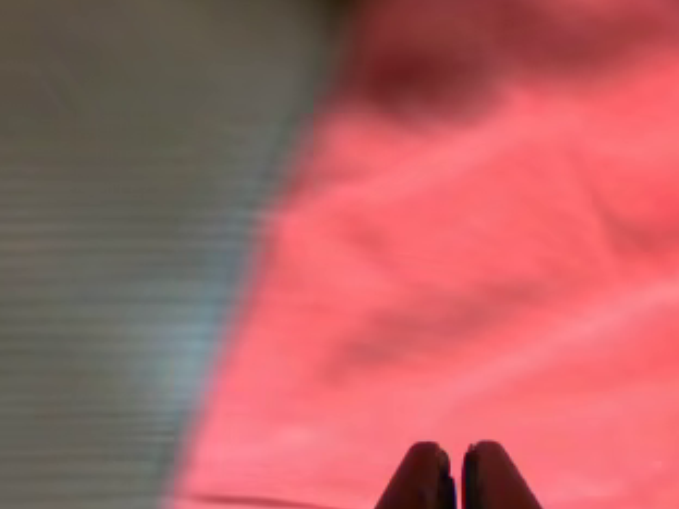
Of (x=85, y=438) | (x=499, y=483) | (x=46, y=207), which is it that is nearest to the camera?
(x=499, y=483)

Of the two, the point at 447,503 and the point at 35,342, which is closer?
the point at 447,503

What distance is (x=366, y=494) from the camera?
0.615 ft

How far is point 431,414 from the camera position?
0.178m

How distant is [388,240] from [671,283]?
0.069m

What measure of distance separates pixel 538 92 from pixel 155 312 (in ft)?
0.328

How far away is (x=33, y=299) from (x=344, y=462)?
0.271 ft

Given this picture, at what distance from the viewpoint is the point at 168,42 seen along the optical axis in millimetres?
149

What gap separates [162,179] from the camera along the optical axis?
0.526ft

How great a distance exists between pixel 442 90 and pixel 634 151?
46 mm

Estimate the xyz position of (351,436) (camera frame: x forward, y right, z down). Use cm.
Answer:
(18.1, 0.4, 4.5)

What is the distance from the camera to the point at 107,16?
5.84 inches

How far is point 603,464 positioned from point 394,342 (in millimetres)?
67

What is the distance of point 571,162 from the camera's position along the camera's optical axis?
152 mm

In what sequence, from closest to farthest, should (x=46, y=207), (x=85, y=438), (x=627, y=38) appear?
(x=627, y=38)
(x=46, y=207)
(x=85, y=438)

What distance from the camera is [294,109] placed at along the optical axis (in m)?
0.153

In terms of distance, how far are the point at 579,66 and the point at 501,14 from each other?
20 mm

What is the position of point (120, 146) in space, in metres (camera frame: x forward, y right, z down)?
(0.158, -0.045, -0.023)

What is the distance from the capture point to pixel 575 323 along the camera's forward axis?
166 mm

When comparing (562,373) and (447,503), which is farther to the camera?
(562,373)

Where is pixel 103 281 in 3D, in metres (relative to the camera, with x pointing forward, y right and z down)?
(0.170, -0.052, 0.006)

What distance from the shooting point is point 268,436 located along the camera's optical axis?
0.182 meters
